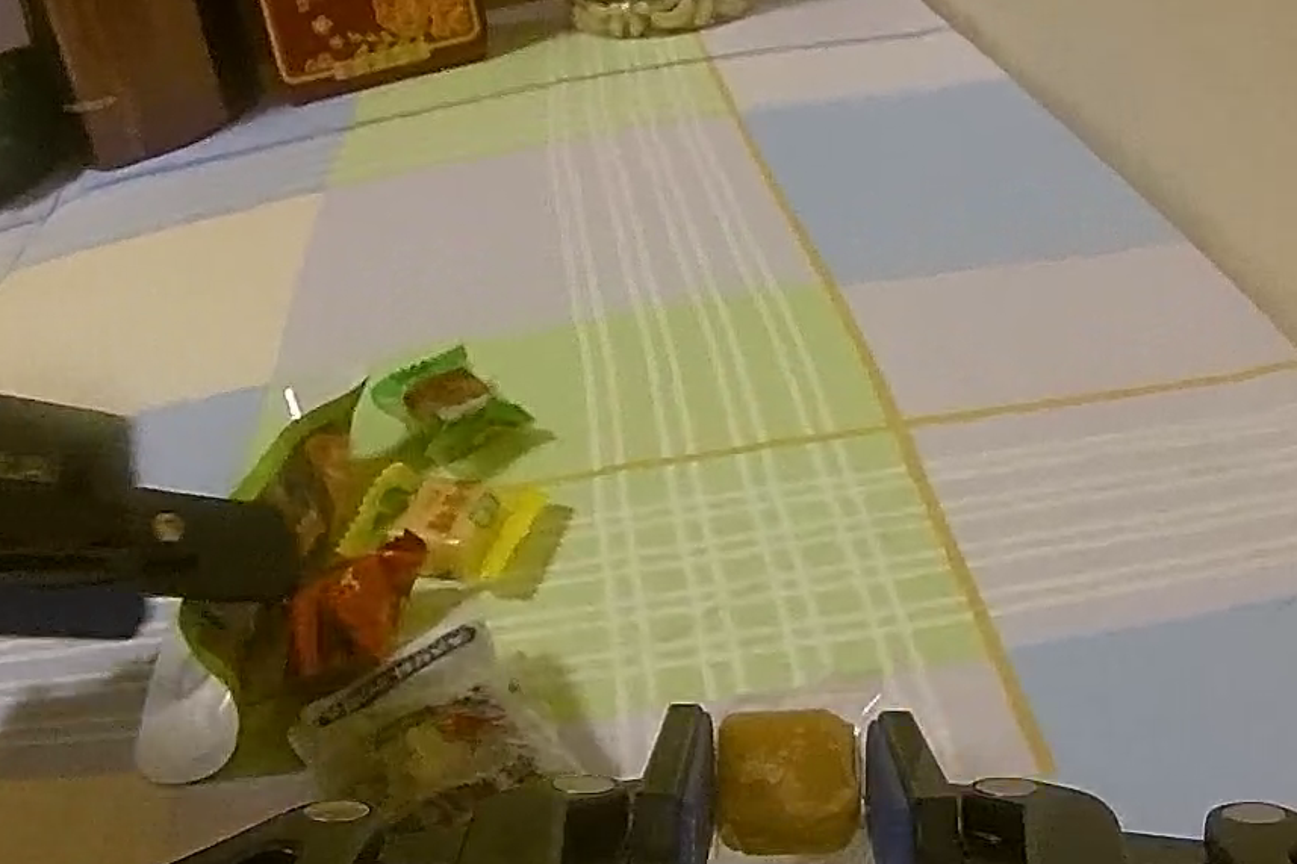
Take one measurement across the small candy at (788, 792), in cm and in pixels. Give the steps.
True size ≈ 1.7 cm
Endpoints: (788, 710), (788, 852)
Apparent size = 852 - 710 = 142 px
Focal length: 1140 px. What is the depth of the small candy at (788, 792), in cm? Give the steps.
Depth = focal length * true size / apparent size = 1140 * 1.7 / 142 = 13.6 cm
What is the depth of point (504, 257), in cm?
37.0
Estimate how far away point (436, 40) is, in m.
0.521
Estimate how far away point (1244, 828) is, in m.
0.084
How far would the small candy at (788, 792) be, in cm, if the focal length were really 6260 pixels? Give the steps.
Depth = focal length * true size / apparent size = 6260 * 1.7 / 142 = 74.9 cm
